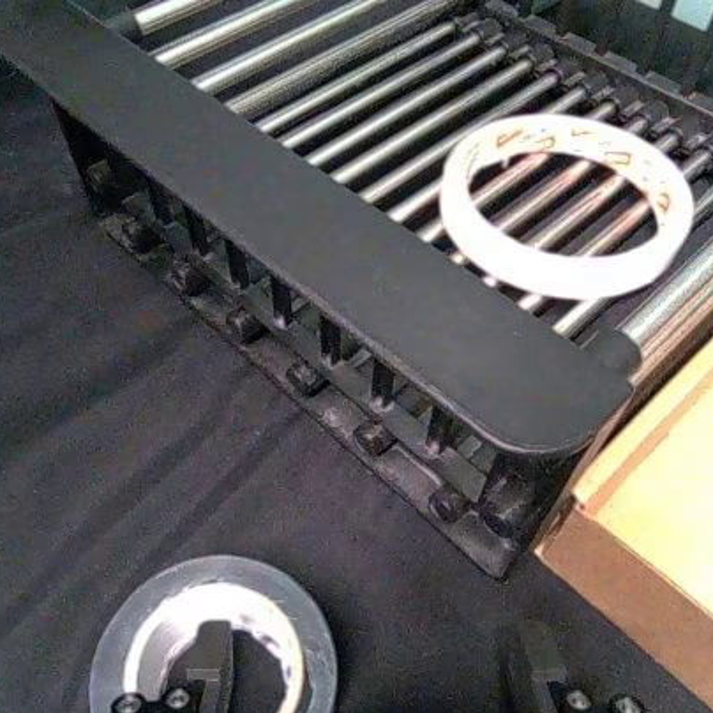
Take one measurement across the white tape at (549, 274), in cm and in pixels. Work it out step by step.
True size ≈ 9.2 cm
Edges: (442, 188), (690, 226)
Size in the image = √((690 − 442)² + (226 − 188)²) = 251 px
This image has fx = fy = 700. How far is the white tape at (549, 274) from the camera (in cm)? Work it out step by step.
Distance = focal length × true size ÷ size in the image = 700 × 9.2 ÷ 251 = 25.7 cm
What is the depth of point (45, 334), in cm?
25.6
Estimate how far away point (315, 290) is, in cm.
14.9
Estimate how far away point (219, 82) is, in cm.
27.0
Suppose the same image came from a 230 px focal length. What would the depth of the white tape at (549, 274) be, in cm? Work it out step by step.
Distance = focal length × true size ÷ size in the image = 230 × 9.2 ÷ 251 = 8.4 cm
